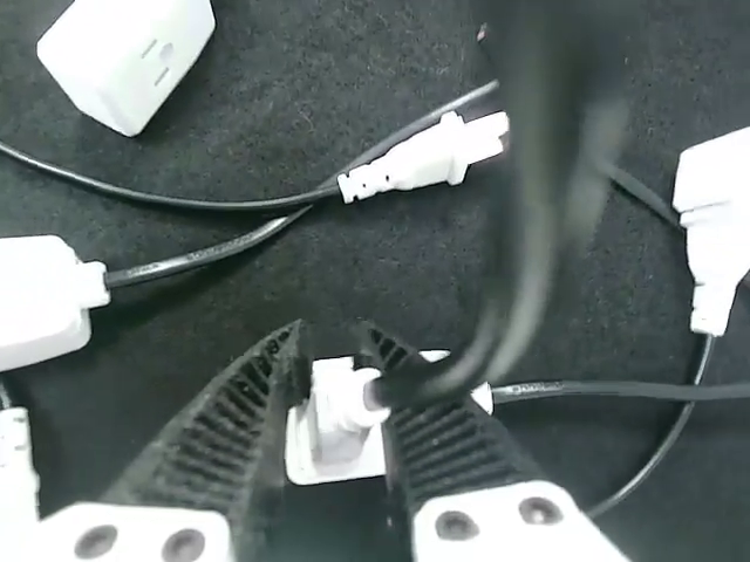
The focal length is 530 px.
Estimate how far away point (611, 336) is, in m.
0.16
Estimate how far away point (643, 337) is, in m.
0.17
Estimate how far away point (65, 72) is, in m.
0.14
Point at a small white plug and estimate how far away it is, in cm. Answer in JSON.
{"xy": [438, 155], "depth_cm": 15.3}
